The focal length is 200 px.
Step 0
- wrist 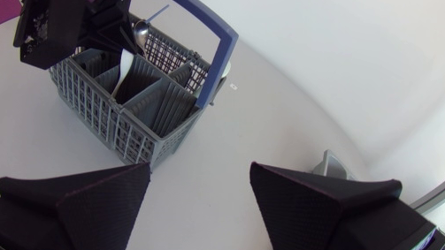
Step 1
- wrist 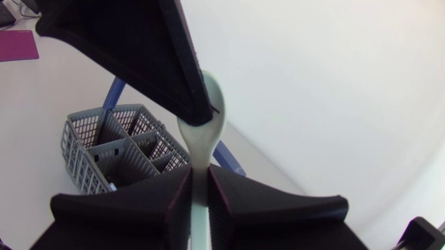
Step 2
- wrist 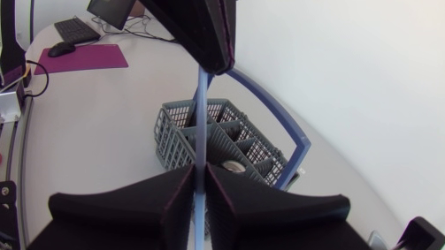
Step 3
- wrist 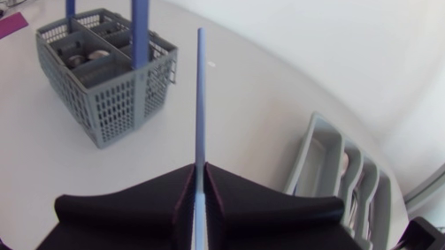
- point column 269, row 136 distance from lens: 15.3 in
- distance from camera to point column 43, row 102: 10.0 in
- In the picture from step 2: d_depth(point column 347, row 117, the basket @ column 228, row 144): 12.6 in
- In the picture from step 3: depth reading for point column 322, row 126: 15.4 in
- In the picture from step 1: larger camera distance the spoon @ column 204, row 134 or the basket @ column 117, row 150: the basket
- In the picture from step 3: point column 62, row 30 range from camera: 10.2 in
